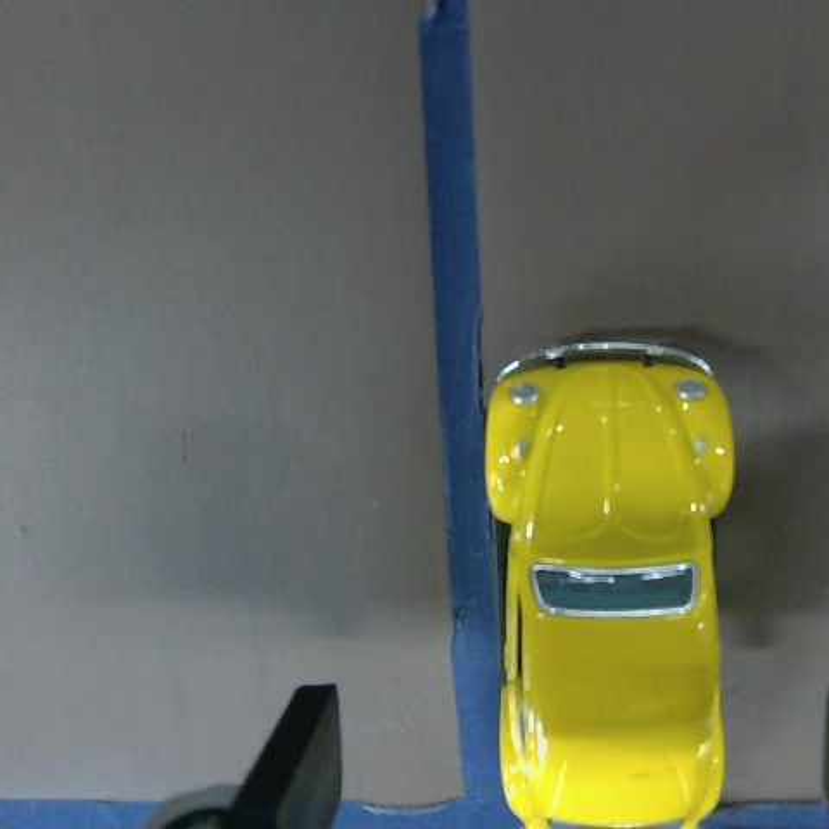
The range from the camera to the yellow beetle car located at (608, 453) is 144 mm.
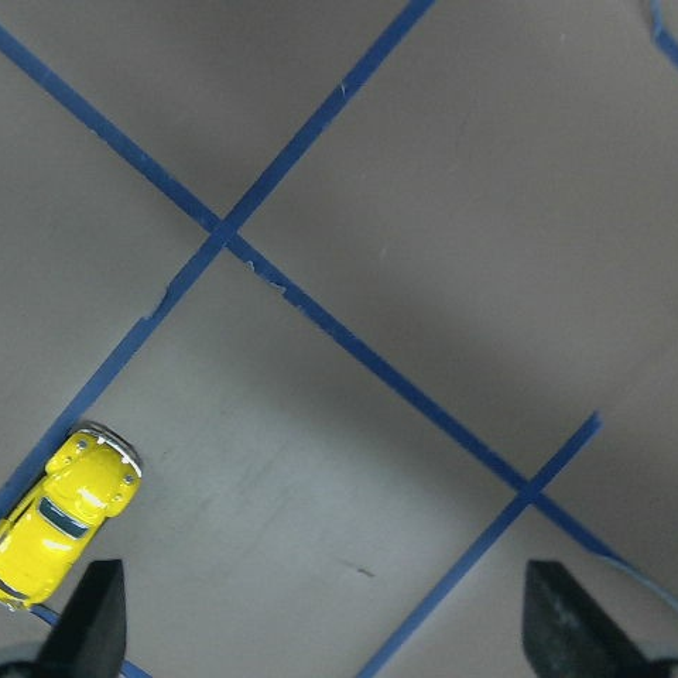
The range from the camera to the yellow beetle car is 351 mm.
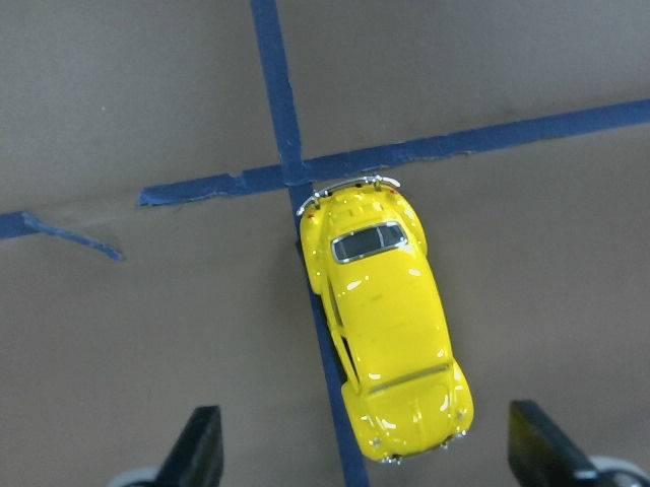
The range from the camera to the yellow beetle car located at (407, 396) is 167 mm.
